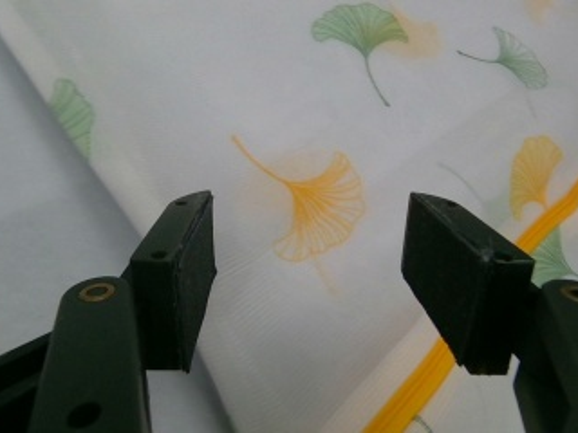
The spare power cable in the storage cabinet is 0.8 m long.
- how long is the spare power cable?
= 0.8 m
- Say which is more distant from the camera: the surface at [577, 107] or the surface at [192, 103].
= surface at [577, 107]
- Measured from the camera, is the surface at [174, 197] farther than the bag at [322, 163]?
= No
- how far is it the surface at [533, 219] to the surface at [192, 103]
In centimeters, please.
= 18.5
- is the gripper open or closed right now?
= The gripper is open.
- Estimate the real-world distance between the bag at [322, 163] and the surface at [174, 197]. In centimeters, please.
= 6.8
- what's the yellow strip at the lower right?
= looks like a zipper
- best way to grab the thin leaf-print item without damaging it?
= gently pinch a fold of it
